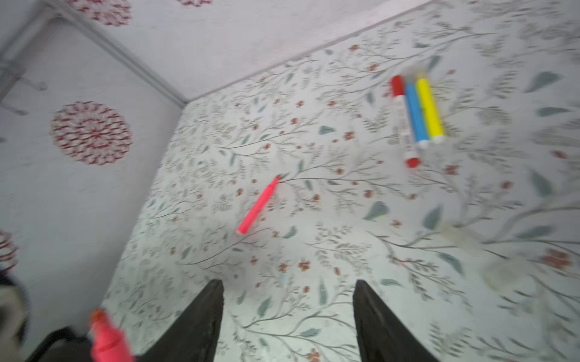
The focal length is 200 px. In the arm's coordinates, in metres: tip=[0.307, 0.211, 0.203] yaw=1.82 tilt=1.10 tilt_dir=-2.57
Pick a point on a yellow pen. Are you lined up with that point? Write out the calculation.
Yellow pen: pixel (436, 131)
Where the gripper would land if lowered straight down: (374, 298)
Offset right in the image ≈ 0.115 m
Offset up in the image ≈ 0.168 m
Image right, in the arm's axes = (cos(yaw), sin(yaw)) = (cos(1.82), sin(1.82)) = (-0.247, 0.969)
Image up, in the arm's axes = (-sin(yaw), cos(yaw)) = (-0.969, -0.247)
Move = offset right · image right + offset up · image up = 0.115 · (-0.247, 0.969) + 0.168 · (-0.969, -0.247) = (-0.191, 0.070) m
Goal = tip + move = (0.307, 0.211) + (-0.191, 0.070) = (0.116, 0.281) m
Distance to move = √((-0.191)² + 0.070²) = 0.203 m
Lined up (within 0.02 m)? 0.203 ≥ 0.02, so no
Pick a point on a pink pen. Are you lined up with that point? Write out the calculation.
Pink pen: pixel (269, 191)
Where the gripper would land if lowered straight down: (374, 298)
Offset right in the image ≈ -0.142 m
Offset up in the image ≈ 0.159 m
Image right, in the arm's axes = (cos(yaw), sin(yaw)) = (cos(1.82), sin(1.82)) = (-0.247, 0.969)
Image up, in the arm's axes = (-sin(yaw), cos(yaw)) = (-0.969, -0.247)
Move = offset right · image right + offset up · image up = -0.142 · (-0.247, 0.969) + 0.159 · (-0.969, -0.247) = (-0.119, -0.177) m
Goal = tip + move = (0.307, 0.211) + (-0.119, -0.177) = (0.188, 0.034) m
Distance to move = √((-0.119)² + (-0.177)²) = 0.213 m
Lined up (within 0.02 m)? 0.213 ≥ 0.02, so no
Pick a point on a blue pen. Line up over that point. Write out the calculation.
Blue pen: pixel (417, 119)
Where the gripper would land if lowered straight down: (374, 298)
Offset right in the image ≈ 0.102 m
Offset up in the image ≈ 0.192 m
Image right, in the arm's axes = (cos(yaw), sin(yaw)) = (cos(1.82), sin(1.82)) = (-0.247, 0.969)
Image up, in the arm's axes = (-sin(yaw), cos(yaw)) = (-0.969, -0.247)
Move = offset right · image right + offset up · image up = 0.102 · (-0.247, 0.969) + 0.192 · (-0.969, -0.247) = (-0.211, 0.051) m
Goal = tip + move = (0.307, 0.211) + (-0.211, 0.051) = (0.096, 0.262) m
Distance to move = √((-0.211)² + 0.051²) = 0.217 m
Lined up before moving (within 0.02 m)? 0.217 ≥ 0.02, so no
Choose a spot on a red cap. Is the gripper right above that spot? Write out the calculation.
Red cap: pixel (397, 83)
Where the gripper would land if lowered straight down: (374, 298)
Offset right in the image ≈ 0.097 m
Offset up in the image ≈ 0.263 m
Image right, in the arm's axes = (cos(yaw), sin(yaw)) = (cos(1.82), sin(1.82)) = (-0.247, 0.969)
Image up, in the arm's axes = (-sin(yaw), cos(yaw)) = (-0.969, -0.247)
Move = offset right · image right + offset up · image up = 0.097 · (-0.247, 0.969) + 0.263 · (-0.969, -0.247) = (-0.279, 0.029) m
Goal = tip + move = (0.307, 0.211) + (-0.279, 0.029) = (0.028, 0.240) m
Distance to move = √((-0.279)² + 0.029²) = 0.281 m
Lined up (within 0.02 m)? 0.281 ≥ 0.02, so no
